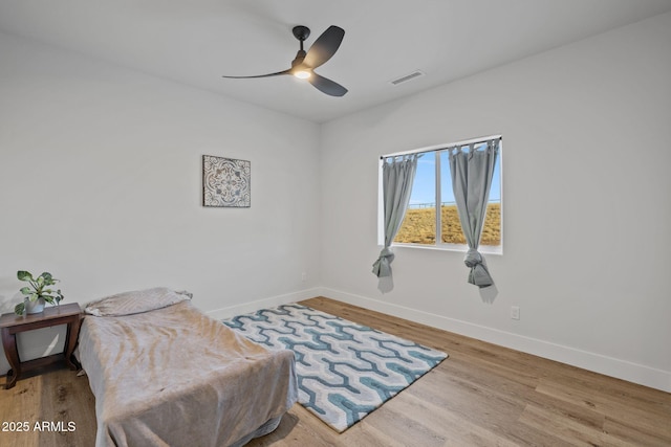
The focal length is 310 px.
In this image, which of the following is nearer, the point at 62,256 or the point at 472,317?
the point at 62,256

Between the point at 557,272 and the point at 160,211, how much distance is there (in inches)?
151

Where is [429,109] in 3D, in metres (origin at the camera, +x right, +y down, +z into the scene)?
(1.06, -1.30, 3.53)

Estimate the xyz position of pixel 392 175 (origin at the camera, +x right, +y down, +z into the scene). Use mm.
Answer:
(708, -597, 3859)

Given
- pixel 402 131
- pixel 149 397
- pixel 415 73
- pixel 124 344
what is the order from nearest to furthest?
pixel 149 397, pixel 124 344, pixel 415 73, pixel 402 131

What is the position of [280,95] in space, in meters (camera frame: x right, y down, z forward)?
(-0.65, -1.52, 3.70)

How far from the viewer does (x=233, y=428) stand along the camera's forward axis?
1.61m

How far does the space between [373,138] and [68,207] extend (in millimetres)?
3304

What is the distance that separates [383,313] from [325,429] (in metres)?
2.23

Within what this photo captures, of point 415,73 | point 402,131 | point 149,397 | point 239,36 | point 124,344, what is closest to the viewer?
point 149,397

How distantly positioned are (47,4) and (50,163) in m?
1.20

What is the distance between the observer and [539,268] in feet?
9.19

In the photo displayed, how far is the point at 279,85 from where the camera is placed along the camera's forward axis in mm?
3406

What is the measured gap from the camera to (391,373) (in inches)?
97.5

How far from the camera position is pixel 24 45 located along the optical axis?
99.9 inches

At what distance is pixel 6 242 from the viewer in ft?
8.09

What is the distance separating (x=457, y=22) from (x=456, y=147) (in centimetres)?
127

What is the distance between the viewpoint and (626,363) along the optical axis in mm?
2391

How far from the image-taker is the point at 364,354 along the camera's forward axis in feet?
9.18

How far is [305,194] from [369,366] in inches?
107

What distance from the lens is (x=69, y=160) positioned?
2.73 metres

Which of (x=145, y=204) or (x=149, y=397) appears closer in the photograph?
(x=149, y=397)
